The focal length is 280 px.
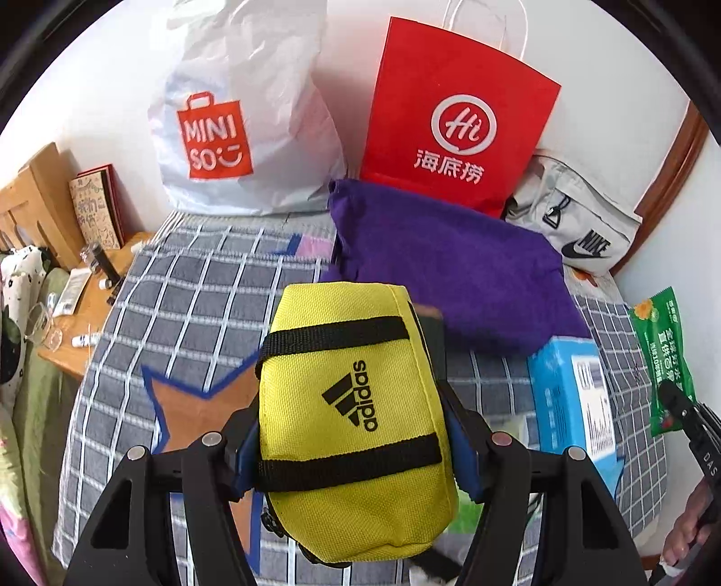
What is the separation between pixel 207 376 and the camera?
21.5 centimetres

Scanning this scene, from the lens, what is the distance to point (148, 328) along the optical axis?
22.5 cm

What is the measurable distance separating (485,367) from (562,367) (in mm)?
84

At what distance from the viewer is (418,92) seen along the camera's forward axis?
23.6 cm

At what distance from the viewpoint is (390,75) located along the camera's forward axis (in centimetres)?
22.3

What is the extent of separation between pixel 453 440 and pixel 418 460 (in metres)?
0.01

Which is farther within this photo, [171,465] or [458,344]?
[458,344]

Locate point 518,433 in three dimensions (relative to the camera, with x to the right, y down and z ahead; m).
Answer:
(0.150, 0.110, 0.206)

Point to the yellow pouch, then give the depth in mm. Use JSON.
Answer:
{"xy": [356, 406], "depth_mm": 89}

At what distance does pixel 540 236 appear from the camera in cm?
36.7

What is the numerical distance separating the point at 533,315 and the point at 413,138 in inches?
10.78

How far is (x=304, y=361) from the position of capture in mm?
95

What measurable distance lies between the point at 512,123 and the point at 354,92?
0.23 meters

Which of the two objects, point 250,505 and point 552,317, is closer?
point 250,505

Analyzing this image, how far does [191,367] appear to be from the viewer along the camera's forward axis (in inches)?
8.49

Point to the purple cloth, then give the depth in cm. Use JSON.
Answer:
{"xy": [451, 271], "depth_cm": 32.7}

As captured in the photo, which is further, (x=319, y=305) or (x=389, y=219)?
(x=389, y=219)

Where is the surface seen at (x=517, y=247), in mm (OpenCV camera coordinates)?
(256, -104, 377)

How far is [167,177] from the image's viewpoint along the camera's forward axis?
26.6 centimetres
